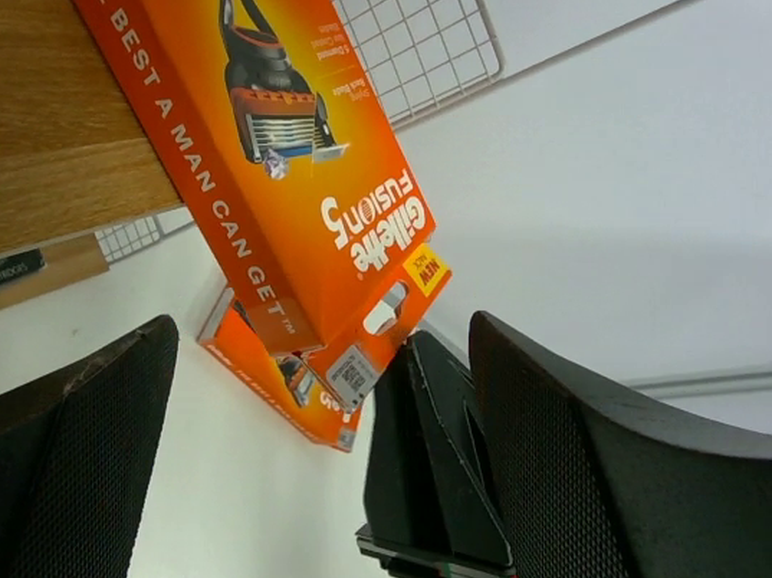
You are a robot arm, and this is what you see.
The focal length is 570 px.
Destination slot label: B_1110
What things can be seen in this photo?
There are orange Gillette razor boxes, white wire grids, a wooden surface, and black gripper parts.
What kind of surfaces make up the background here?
The background is mostly plain white surfaces, with a brown wooden surface at the upper left.
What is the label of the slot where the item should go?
B_1110
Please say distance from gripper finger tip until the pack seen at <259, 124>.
around 2.6 inches
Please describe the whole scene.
The view is tilted, with dark, textured gripper fingers at the lower left and lower right. A large orange Gillette Fusion 5 box is in front of them, with another orange box further back. Around them are a wooden surface, white wire grids and plain white surfaces.
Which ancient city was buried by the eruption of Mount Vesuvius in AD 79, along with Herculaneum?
Pompeii
